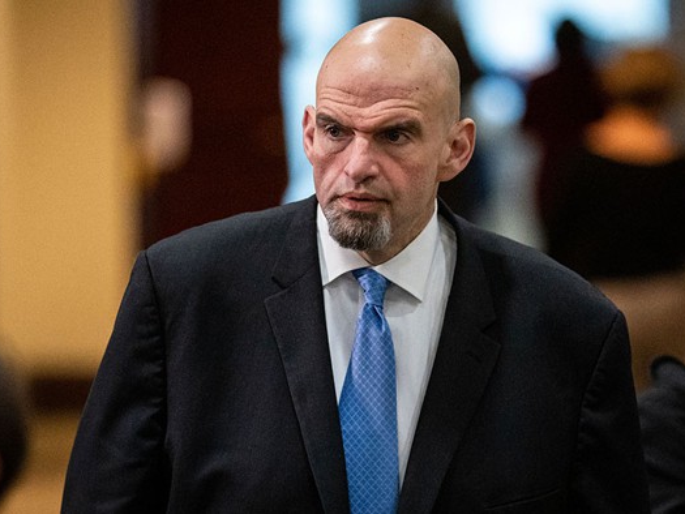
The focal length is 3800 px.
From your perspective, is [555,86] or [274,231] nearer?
[274,231]

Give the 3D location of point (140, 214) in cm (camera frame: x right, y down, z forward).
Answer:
(-113, -24, 2124)

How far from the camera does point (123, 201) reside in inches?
782

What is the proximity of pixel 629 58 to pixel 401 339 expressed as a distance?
377 inches

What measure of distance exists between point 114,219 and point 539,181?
118 inches

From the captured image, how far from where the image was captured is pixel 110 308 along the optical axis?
19713mm

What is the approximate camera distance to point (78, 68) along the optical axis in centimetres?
1971

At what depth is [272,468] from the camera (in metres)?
6.11

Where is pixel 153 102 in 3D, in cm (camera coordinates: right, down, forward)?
(-106, -87, 2129)

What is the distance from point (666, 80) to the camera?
1593 centimetres

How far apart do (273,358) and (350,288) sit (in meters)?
0.22

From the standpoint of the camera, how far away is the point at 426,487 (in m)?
6.06

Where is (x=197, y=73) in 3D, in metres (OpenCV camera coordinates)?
(-0.85, -1.07, 22.28)

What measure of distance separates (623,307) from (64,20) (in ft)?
17.9

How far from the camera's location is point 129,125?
20058mm

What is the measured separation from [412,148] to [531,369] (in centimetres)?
42

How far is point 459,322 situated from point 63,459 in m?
11.1

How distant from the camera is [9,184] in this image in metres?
19.4

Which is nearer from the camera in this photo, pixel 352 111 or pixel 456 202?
pixel 352 111

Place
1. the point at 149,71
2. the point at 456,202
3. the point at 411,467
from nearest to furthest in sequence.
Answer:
1. the point at 411,467
2. the point at 456,202
3. the point at 149,71

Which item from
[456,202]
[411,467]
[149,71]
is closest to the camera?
[411,467]

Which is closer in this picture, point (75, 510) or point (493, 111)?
point (75, 510)

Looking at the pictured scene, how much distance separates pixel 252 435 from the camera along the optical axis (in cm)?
616
